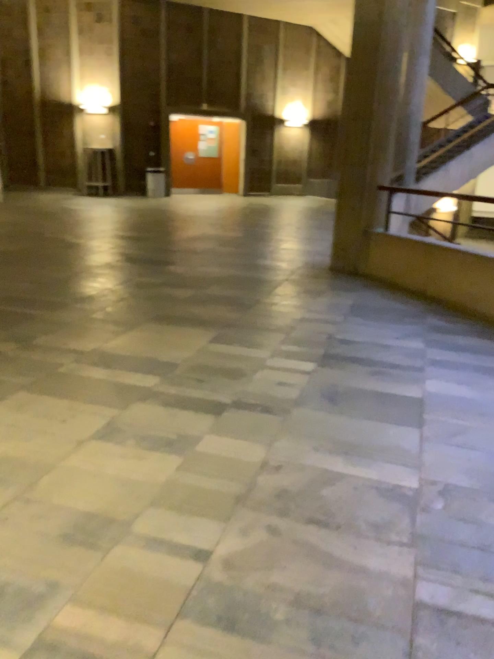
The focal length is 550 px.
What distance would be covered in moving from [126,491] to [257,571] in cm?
61

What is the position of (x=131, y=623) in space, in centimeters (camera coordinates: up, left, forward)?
(-79, 30, 145)

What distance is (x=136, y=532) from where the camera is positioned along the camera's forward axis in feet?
5.89

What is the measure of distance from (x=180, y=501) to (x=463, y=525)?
3.20 ft

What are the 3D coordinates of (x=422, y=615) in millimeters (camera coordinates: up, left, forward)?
(-797, -479, 1505)

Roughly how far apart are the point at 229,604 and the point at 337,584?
1.06 feet

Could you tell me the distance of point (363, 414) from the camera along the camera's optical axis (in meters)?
2.67

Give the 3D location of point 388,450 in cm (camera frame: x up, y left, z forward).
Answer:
(-55, -61, 235)

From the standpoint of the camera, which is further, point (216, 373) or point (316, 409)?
point (216, 373)

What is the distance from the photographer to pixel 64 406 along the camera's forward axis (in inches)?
104

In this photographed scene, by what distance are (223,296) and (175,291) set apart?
439 millimetres

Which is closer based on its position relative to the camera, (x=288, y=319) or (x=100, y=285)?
(x=288, y=319)

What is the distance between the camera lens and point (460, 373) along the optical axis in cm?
320

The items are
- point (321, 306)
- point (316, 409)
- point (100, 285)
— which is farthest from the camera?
point (100, 285)

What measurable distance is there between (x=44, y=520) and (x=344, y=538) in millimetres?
1002

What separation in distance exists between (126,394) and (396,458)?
135 cm

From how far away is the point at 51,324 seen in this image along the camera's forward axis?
386 cm

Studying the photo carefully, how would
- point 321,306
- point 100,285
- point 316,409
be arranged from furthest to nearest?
1. point 100,285
2. point 321,306
3. point 316,409

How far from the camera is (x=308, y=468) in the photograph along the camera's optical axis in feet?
7.21

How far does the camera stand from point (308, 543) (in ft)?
5.82

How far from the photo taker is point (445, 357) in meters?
3.45

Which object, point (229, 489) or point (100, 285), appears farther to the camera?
point (100, 285)

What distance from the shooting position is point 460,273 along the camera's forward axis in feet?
14.6
